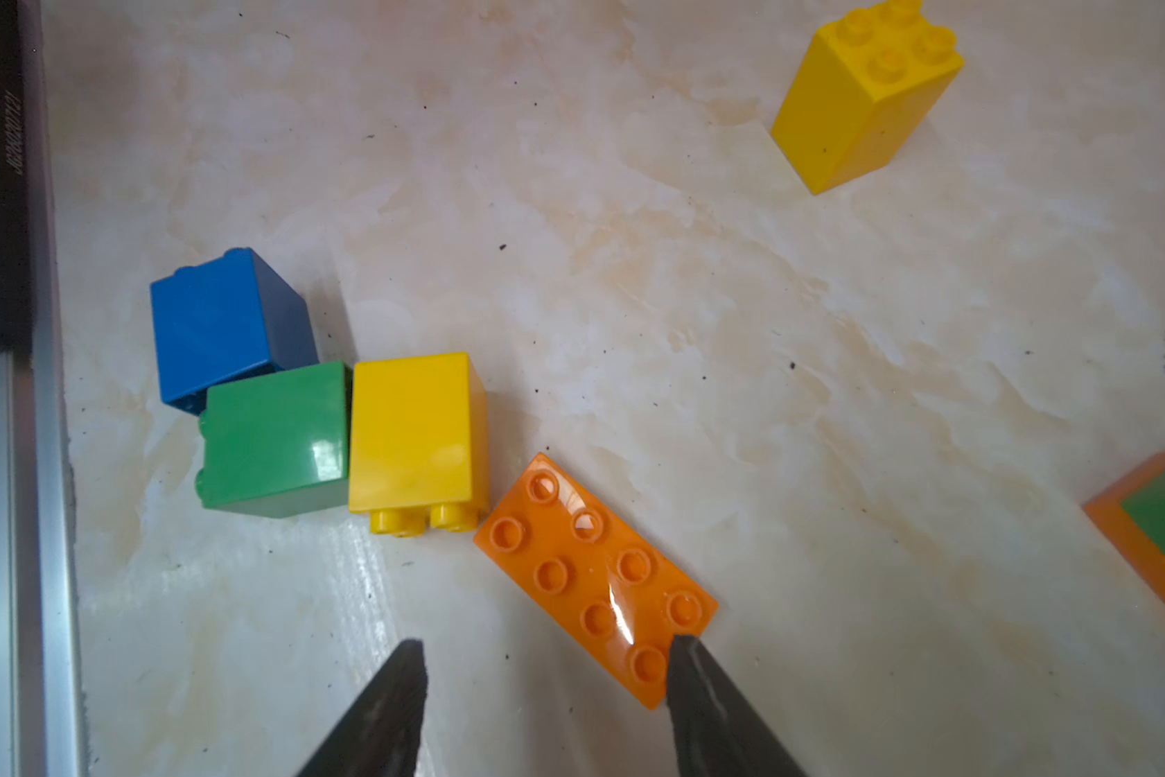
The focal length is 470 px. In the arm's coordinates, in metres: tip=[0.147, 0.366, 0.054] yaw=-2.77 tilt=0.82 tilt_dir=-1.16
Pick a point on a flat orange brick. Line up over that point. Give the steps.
Flat orange brick: pixel (594, 579)
Going straight down, the gripper lands at: (550, 643)
Gap right in the picture ≈ 0.012 m
Gap up in the picture ≈ 0.016 m
Picture right, in the arm's axes = (cos(yaw), sin(yaw)) = (cos(-2.77), sin(-2.77)) = (-0.932, -0.363)
Picture up, in the arm's axes = (-sin(yaw), cos(yaw)) = (0.363, -0.932)
Move = gap right × picture right + gap up × picture up = 0.012 × (-0.932, -0.363) + 0.016 × (0.363, -0.932) = (-0.005, -0.019) m
Goal = tip + move = (0.147, 0.366) + (-0.005, -0.019) = (0.142, 0.347) m
Length of the move = √((-0.005)² + (-0.019)²) = 0.01965 m
Lined up to begin with (within 0.02 m)? 0.01965 < 0.02, so yes
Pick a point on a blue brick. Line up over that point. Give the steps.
Blue brick: pixel (225, 324)
Going straight down, the gripper lands at: (550, 643)
Gap right in the picture ≈ -0.094 m
Gap up in the picture ≈ 0.081 m
Picture right, in the arm's axes = (cos(yaw), sin(yaw)) = (cos(-2.77), sin(-2.77)) = (-0.932, -0.363)
Picture up, in the arm's axes = (-sin(yaw), cos(yaw)) = (0.363, -0.932)
Move = gap right × picture right + gap up × picture up = -0.094 × (-0.932, -0.363) + 0.081 × (0.363, -0.932) = (0.117, -0.041) m
Goal = tip + move = (0.147, 0.366) + (0.117, -0.041) = (0.264, 0.325) m
Length of the move = √(0.117² + (-0.041)²) = 0.124 m
Lined up to begin with (within 0.02 m)? 0.124 ≥ 0.02, so no
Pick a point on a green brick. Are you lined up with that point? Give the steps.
Green brick: pixel (272, 439)
Going straight down, the gripper lands at: (550, 643)
Gap right in the picture ≈ -0.074 m
Gap up in the picture ≈ 0.048 m
Picture right, in the arm's axes = (cos(yaw), sin(yaw)) = (cos(-2.77), sin(-2.77)) = (-0.932, -0.363)
Picture up, in the arm's axes = (-sin(yaw), cos(yaw)) = (0.363, -0.932)
Move = gap right × picture right + gap up × picture up = -0.074 × (-0.932, -0.363) + 0.048 × (0.363, -0.932) = (0.086, -0.018) m
Goal = tip + move = (0.147, 0.366) + (0.086, -0.018) = (0.233, 0.348) m
Length of the move = √(0.086² + (-0.018)²) = 0.088 m
Lined up (within 0.02 m)? 0.088 ≥ 0.02, so no
